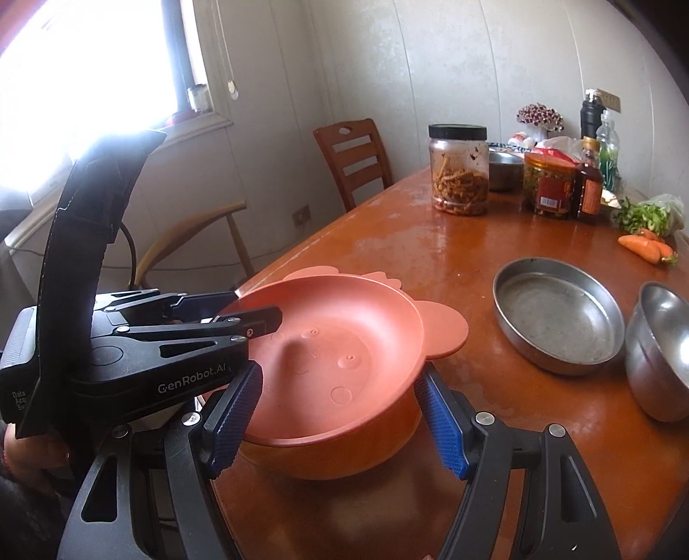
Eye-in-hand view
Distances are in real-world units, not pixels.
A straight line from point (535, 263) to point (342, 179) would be 93.4 centimeters long.
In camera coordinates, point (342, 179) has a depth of 102.0 centimeters.
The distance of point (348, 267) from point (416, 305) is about 16.4 centimeters.
